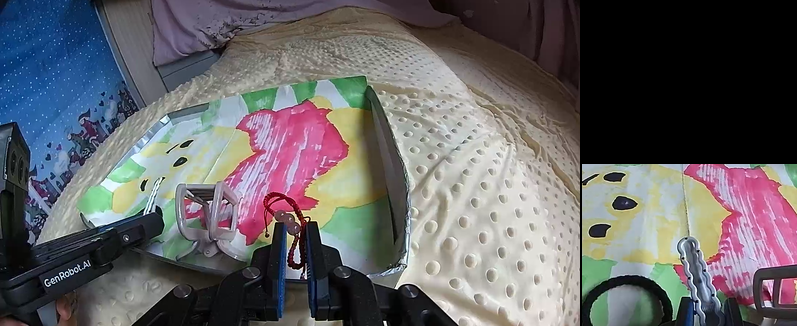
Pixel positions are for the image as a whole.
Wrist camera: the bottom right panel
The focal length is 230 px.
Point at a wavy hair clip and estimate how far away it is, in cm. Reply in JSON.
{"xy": [699, 284], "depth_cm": 12.1}
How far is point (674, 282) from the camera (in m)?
0.161
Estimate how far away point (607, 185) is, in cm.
20.8
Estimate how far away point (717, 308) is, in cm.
11.3
